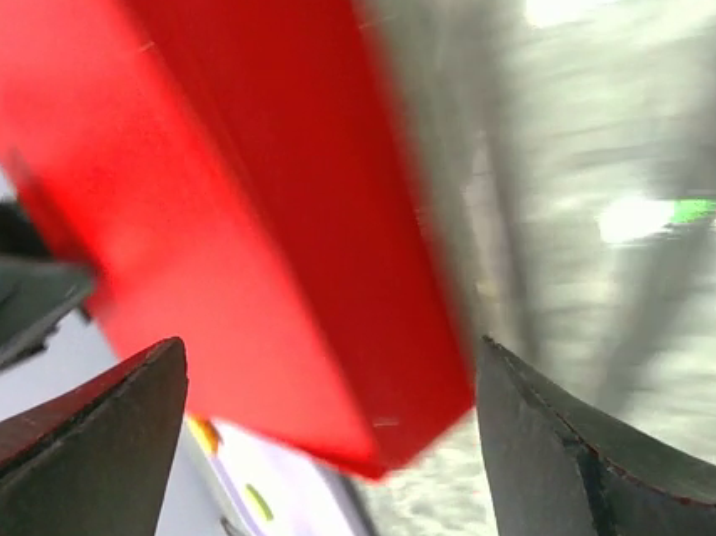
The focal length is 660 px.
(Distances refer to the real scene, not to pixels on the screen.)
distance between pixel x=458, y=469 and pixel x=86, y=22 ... 0.237 m
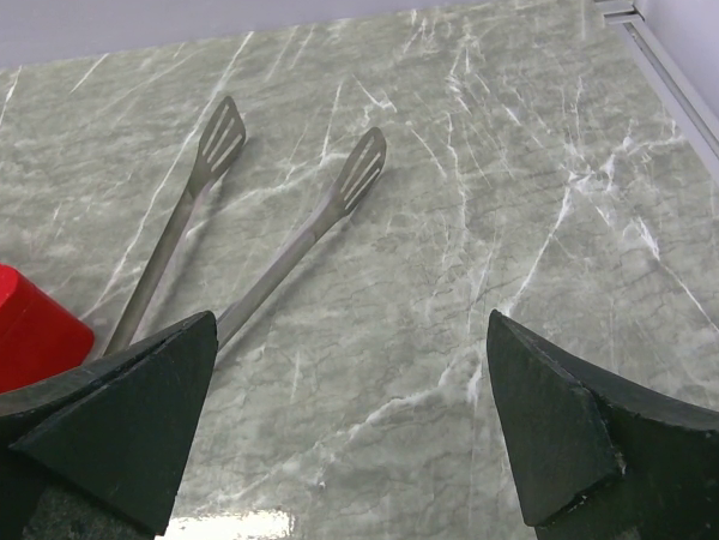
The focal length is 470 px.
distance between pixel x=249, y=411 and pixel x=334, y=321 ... 0.067 m
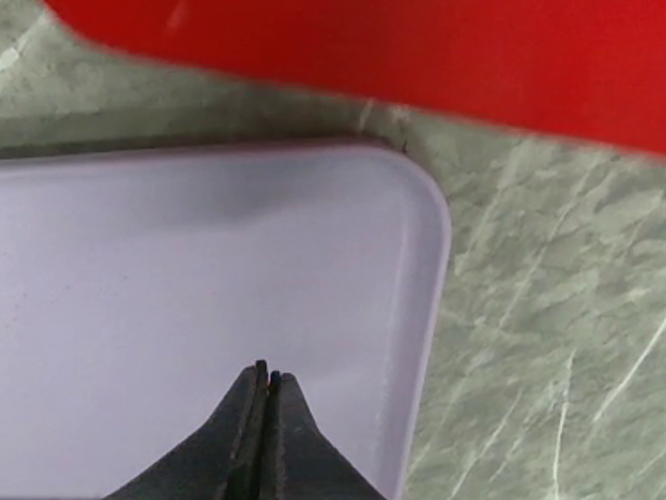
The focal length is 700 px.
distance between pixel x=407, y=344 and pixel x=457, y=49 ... 0.094 m
